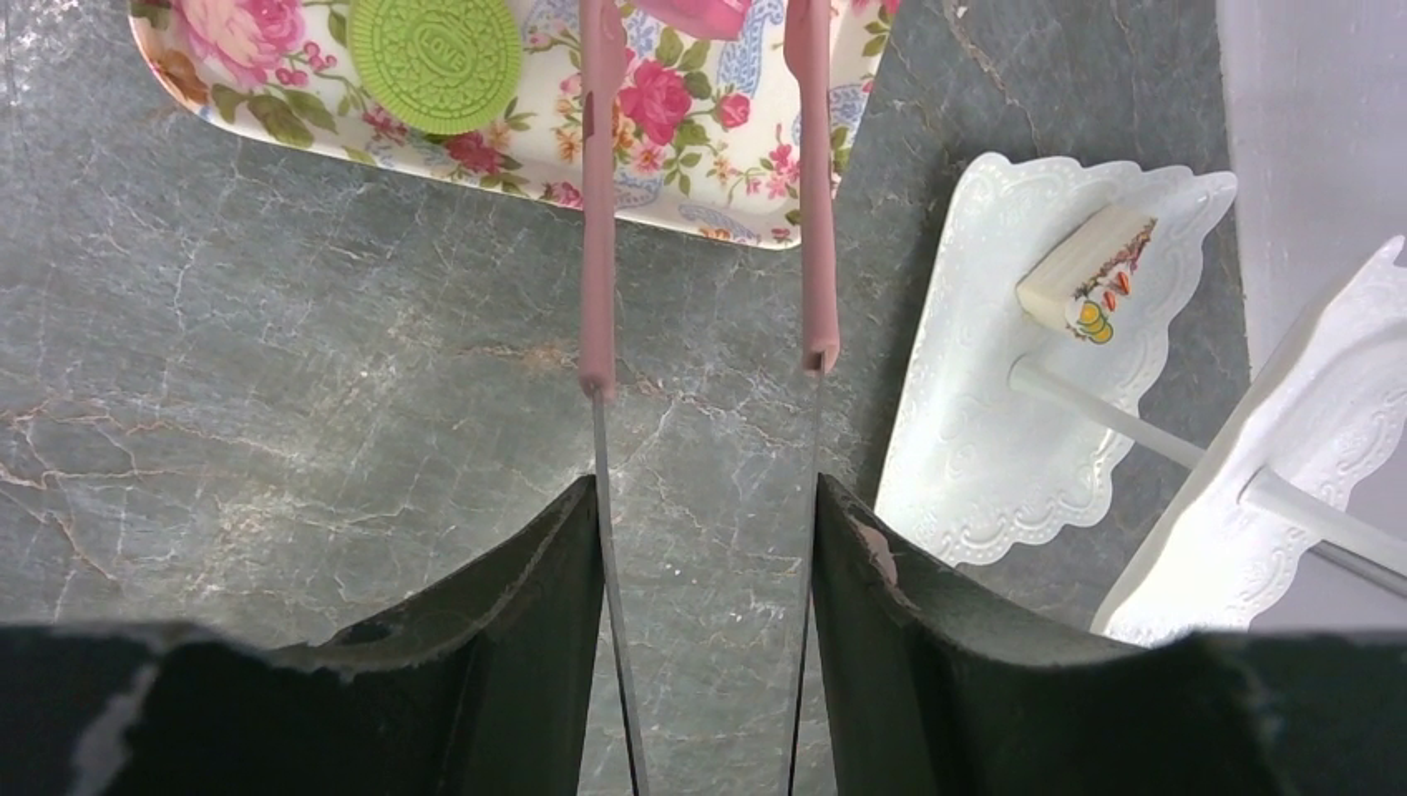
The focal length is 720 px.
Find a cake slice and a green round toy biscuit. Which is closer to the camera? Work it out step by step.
Cake slice: at (1077, 286), depth: about 36.2 cm
Green round toy biscuit: at (437, 53), depth: about 19.1 cm
Comparison: 19.1 < 36.2
Answer: green round toy biscuit
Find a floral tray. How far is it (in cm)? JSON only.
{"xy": [246, 57], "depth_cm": 17.7}
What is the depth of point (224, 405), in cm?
20.9
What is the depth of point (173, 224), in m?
0.185
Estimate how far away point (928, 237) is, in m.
0.336
